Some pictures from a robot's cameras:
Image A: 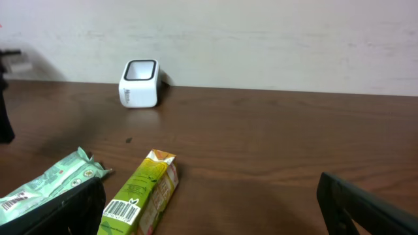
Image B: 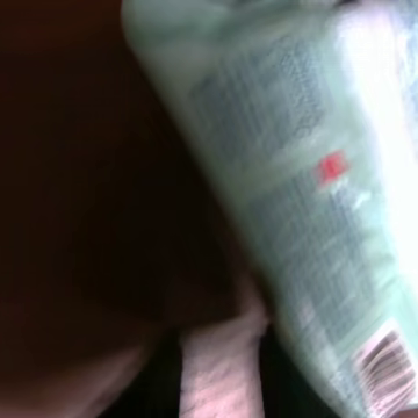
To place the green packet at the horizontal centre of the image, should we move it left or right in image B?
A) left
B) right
A
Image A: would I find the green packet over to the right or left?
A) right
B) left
B
